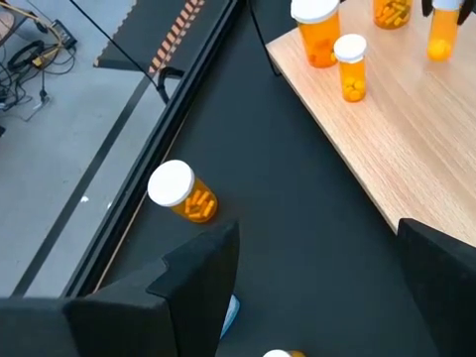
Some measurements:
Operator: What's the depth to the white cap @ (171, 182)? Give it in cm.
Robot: It's 29.9 cm away.
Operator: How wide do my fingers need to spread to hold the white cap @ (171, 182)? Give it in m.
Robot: About 0.045 m.
